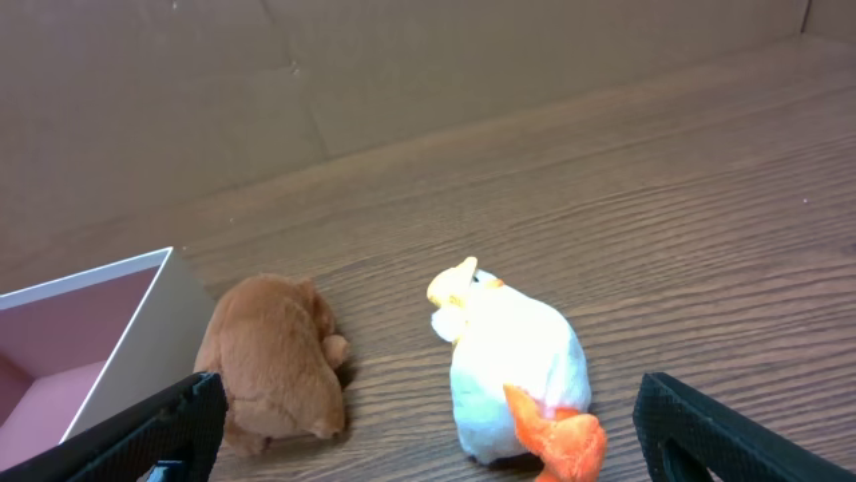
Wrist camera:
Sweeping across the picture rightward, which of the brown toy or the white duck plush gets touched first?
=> the brown toy
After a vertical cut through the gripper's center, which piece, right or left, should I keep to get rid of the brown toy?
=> right
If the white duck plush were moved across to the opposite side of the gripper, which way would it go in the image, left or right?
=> left
